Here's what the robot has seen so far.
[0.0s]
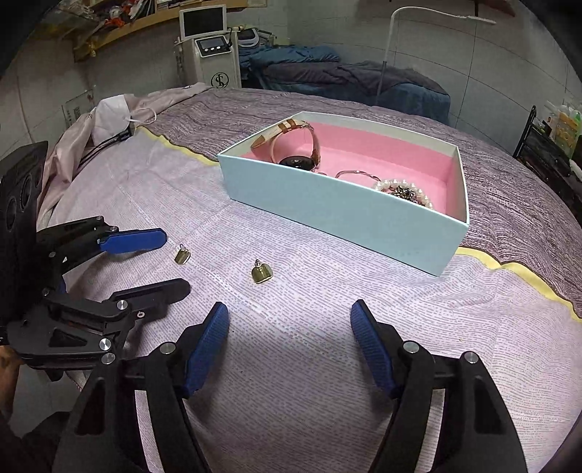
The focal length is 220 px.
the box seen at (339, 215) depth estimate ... 14.9 cm.
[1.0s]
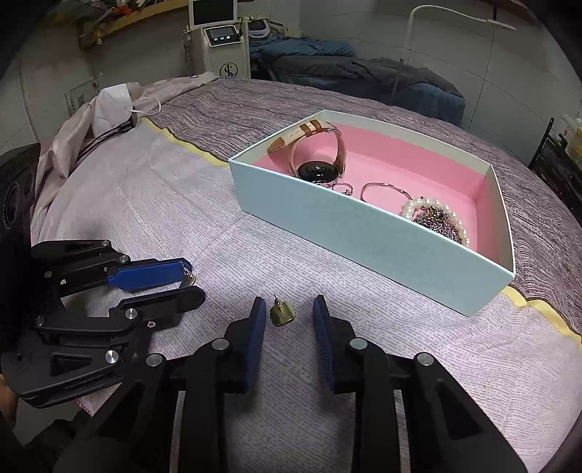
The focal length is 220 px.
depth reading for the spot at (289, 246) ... 15.6 cm.
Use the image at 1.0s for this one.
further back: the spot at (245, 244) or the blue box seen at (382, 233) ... The spot at (245, 244).
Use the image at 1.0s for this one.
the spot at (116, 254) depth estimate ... 11.9 cm.
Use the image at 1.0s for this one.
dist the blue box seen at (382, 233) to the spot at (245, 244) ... 9.5 cm.
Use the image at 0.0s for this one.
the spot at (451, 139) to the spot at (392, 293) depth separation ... 15.7 cm.
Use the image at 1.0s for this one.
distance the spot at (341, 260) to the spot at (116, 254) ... 15.5 cm.
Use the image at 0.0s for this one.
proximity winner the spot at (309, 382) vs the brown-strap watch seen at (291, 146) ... The spot at (309, 382).
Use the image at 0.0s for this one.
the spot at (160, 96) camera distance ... 61.4 cm.
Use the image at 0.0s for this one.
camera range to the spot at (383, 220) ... 13.1 cm.
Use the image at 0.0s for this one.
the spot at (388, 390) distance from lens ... 5.8 cm.
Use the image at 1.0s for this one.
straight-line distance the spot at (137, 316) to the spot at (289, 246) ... 10.8 cm.
